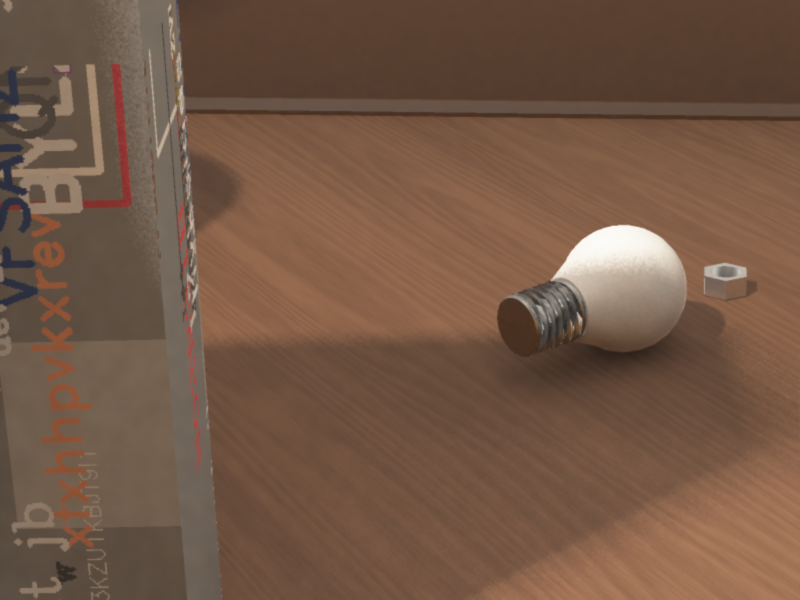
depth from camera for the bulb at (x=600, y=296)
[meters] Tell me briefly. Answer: 0.444 metres or so.
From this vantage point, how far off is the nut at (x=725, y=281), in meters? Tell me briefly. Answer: 0.483 metres from the camera.
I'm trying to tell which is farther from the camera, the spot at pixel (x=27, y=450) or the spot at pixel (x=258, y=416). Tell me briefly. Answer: The spot at pixel (x=258, y=416).
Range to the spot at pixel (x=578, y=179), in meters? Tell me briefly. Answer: Around 0.565 metres.
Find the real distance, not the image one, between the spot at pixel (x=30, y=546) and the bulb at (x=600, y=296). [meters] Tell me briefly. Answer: The distance is about 0.163 metres.
